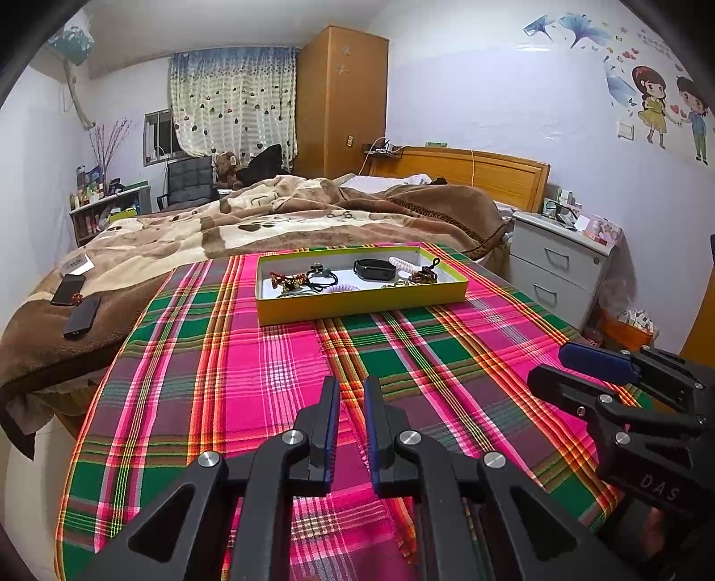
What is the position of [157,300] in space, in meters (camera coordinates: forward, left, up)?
(0.340, 0.298, 0.018)

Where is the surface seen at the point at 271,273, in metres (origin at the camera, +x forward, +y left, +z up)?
(0.393, 0.124, 0.058)

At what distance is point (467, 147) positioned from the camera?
1374 mm

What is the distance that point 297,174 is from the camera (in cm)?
243.7

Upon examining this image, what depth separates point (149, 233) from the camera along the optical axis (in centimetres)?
82.4

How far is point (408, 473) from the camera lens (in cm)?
6.8

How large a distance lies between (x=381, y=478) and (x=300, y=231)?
83.6 cm

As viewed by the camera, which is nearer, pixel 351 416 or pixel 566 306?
pixel 351 416

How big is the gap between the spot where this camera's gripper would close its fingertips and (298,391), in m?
0.107

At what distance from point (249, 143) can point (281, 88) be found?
666mm

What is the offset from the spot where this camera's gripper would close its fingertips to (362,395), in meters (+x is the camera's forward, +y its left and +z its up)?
(0.090, -0.007, -0.034)

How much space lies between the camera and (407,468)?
0.070 m

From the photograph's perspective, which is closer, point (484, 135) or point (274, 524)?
point (274, 524)

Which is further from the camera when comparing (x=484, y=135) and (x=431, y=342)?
(x=484, y=135)

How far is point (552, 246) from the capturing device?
76.3cm

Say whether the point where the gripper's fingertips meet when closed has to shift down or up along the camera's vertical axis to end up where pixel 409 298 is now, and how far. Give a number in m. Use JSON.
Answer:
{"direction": "up", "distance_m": 0.052}

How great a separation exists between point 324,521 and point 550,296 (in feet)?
3.336

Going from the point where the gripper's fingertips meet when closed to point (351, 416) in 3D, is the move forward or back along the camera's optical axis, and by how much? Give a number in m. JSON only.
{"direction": "forward", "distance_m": 0.071}

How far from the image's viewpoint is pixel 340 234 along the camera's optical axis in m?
0.831

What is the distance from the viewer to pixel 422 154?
64.07 inches

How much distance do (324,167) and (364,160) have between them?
35.0cm

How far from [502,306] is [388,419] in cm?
34.8

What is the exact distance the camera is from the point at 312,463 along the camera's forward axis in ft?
0.238

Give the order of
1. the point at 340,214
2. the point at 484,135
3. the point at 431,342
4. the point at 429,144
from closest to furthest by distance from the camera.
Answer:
the point at 431,342
the point at 340,214
the point at 484,135
the point at 429,144

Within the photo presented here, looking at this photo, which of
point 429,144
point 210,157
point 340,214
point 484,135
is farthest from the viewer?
point 210,157

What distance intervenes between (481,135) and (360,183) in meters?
0.878

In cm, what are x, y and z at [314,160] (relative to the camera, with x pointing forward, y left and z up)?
(205.8, 33.5, 128.6)
